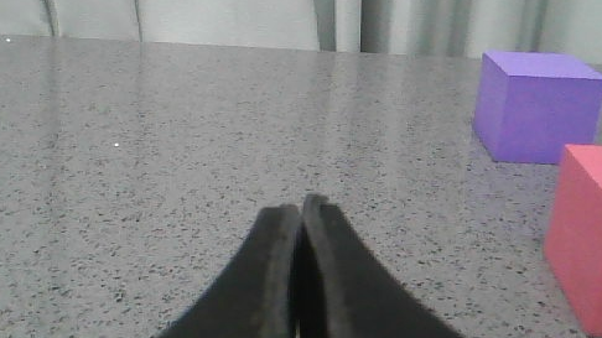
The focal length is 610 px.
[request] What gripper opening do I need for the purple cube?
[reply] 3.1 in
[request] Let me know the depth of the purple cube.
[reply] 15.0 in
